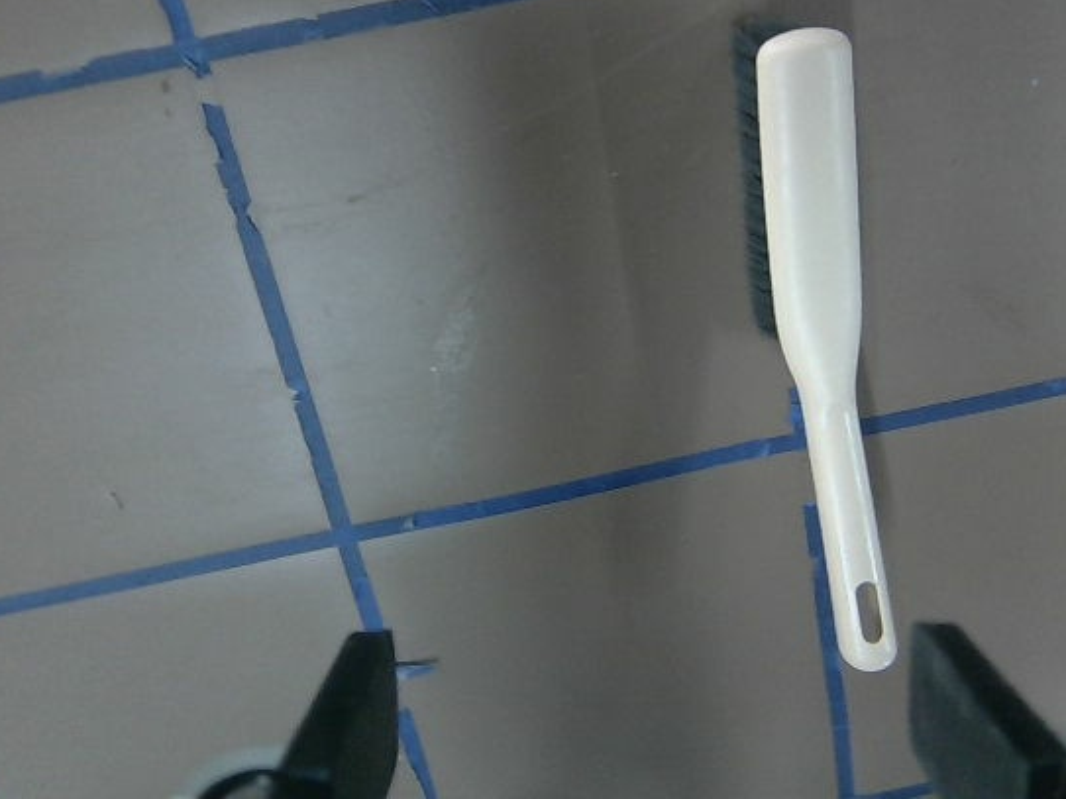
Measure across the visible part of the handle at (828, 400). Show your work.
Real span: about 27.2 cm
Edge pixels: (800, 31), (848, 661)
Span in the image = sqrt((848 - 800)^2 + (661 - 31)^2) = 632 px
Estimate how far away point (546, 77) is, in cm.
39.4
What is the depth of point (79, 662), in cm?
47.5
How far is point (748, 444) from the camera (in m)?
0.465
